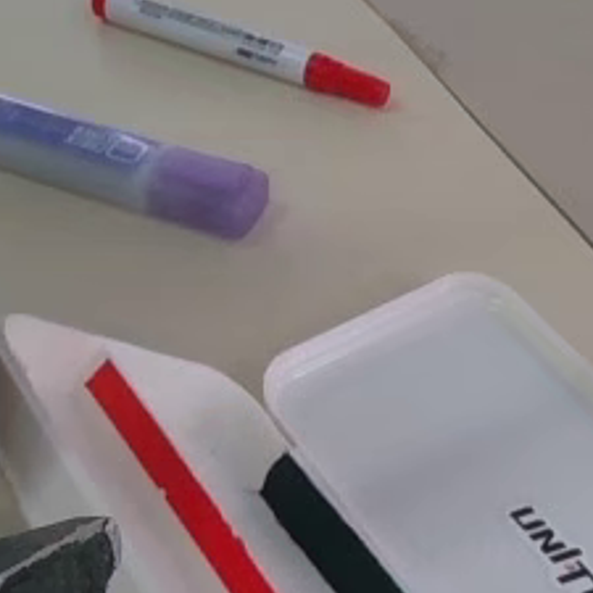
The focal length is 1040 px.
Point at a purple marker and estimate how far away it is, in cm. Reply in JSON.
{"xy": [114, 159], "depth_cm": 33.5}
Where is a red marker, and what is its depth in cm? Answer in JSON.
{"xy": [238, 40], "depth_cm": 39.4}
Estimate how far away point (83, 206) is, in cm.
34.2
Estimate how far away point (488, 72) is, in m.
0.412
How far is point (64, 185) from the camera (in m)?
0.343
